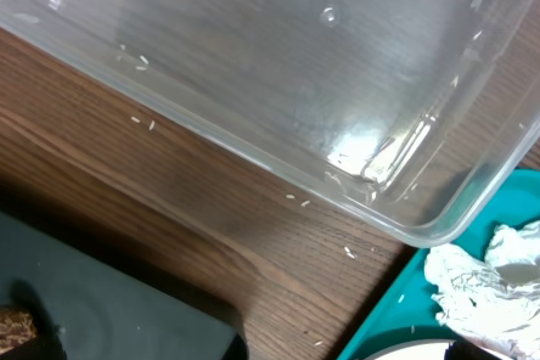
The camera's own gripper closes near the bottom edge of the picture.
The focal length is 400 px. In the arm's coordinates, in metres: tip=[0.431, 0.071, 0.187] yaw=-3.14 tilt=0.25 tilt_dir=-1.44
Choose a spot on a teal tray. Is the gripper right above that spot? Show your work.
Teal tray: pixel (534, 196)
Where the gripper would land: (261, 207)
Offset right in the picture ≈ 0.184 m
Offset up in the picture ≈ 0.014 m
Picture right, in the arm's axes = (cos(yaw), sin(yaw)) = (cos(-3.14), sin(-3.14)) = (-1.000, -0.002)
Picture up, in the arm's axes = (-sin(yaw), cos(yaw)) = (0.002, -1.000)
Move = offset right × picture right + offset up × picture up = 0.184 × (-1.000, -0.002) + 0.014 × (0.002, -1.000) = (-0.184, -0.014) m
Goal = tip + move = (0.431, 0.071) + (-0.184, -0.014) = (0.247, 0.057) m
Length of the move = √((-0.184)² + (-0.014)²) = 0.185 m
Lined up (within 0.02 m)? 0.185 ≥ 0.02, so no
